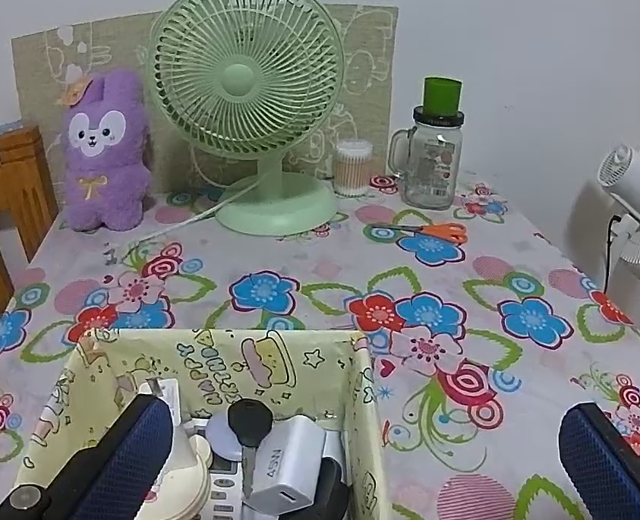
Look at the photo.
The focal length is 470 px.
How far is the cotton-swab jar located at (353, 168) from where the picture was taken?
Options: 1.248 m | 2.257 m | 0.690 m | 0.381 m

0.690 m

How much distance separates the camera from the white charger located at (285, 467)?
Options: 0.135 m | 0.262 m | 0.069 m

0.262 m

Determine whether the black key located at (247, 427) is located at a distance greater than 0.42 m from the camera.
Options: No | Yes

No

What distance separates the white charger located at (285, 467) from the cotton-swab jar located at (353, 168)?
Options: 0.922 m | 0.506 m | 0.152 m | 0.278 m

0.506 m

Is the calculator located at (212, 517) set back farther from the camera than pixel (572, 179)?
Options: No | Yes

No

